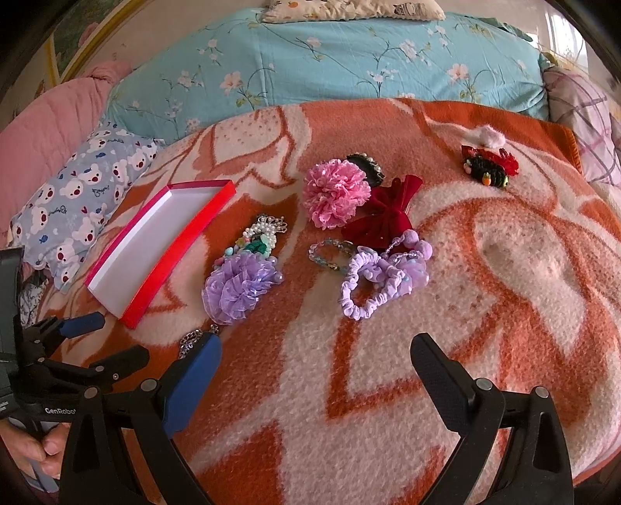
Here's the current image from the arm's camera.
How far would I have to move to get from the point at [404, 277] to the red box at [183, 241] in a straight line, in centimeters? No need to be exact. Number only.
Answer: 29
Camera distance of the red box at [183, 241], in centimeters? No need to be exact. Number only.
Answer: 30
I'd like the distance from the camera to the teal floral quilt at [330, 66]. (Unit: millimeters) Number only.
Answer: 416
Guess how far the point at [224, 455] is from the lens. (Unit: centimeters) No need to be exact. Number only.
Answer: 12
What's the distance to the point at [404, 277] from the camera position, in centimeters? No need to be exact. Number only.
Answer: 17
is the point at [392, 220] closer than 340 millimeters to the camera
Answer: Yes
